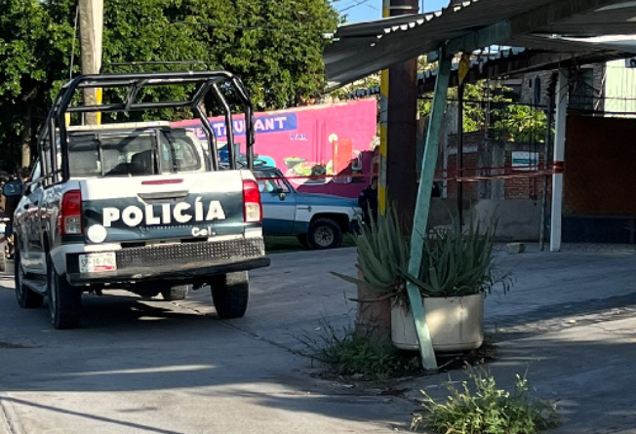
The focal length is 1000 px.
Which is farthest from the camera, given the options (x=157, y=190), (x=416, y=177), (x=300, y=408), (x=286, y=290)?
(x=286, y=290)

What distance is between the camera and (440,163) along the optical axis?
26.6 meters

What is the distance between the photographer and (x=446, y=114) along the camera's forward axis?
91.0 ft

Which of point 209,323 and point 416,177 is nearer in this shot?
point 416,177

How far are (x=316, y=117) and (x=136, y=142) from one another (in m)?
20.0

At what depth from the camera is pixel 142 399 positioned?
747 cm

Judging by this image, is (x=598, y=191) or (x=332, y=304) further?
(x=598, y=191)

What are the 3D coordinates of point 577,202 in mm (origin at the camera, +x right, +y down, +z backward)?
(4294, -242, -16585)

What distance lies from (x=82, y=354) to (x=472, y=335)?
12.7 ft

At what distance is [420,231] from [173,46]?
78.5 ft

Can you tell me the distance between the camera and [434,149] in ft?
26.5

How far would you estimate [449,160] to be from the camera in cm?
2560

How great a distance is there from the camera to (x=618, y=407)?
6536 millimetres

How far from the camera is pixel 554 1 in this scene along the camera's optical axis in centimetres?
664

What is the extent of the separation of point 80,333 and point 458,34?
18.6 feet

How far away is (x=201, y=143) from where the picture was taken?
12.5m

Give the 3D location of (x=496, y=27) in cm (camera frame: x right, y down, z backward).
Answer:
(133, -141, -750)

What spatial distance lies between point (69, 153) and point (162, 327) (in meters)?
2.34

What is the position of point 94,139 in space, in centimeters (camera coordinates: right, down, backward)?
(-267, -92, -1200)

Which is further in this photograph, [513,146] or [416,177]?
[513,146]

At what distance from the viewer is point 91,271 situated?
1045cm

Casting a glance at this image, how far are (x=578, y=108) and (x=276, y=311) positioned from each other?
761 centimetres

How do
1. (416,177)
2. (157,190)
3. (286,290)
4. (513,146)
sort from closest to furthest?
(416,177)
(157,190)
(286,290)
(513,146)
